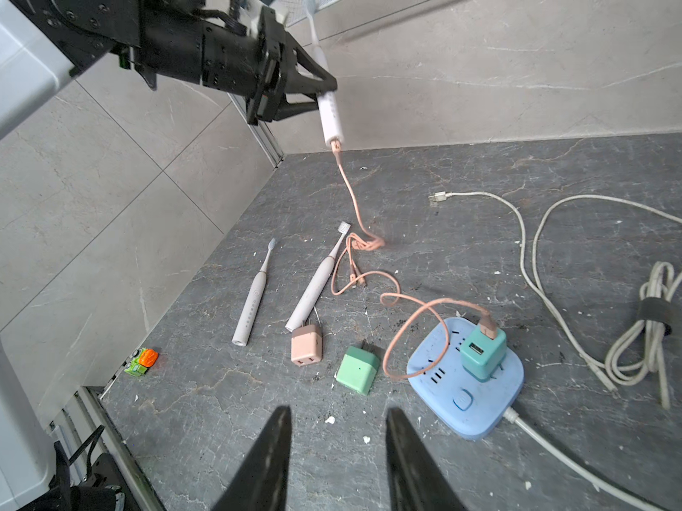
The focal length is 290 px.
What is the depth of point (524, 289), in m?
0.351
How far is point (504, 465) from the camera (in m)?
0.268
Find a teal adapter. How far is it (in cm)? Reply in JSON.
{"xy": [482, 352], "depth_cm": 25.9}
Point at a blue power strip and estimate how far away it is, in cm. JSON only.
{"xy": [468, 403], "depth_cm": 28.0}
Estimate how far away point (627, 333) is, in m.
0.276
